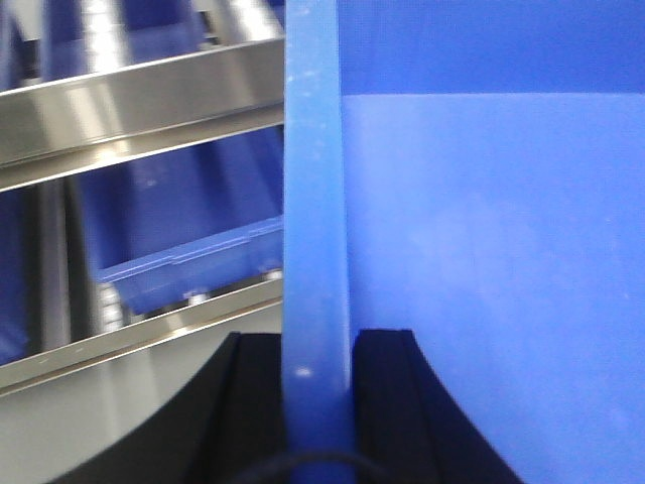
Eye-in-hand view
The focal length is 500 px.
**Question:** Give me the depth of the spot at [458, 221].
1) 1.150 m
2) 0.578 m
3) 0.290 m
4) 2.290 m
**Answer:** 3

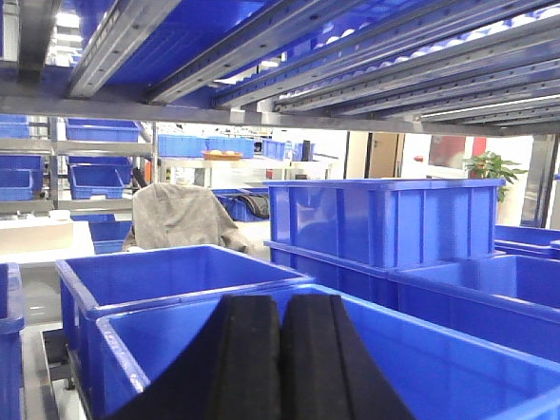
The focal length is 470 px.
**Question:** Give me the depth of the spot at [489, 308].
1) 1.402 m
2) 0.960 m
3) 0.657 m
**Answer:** 3

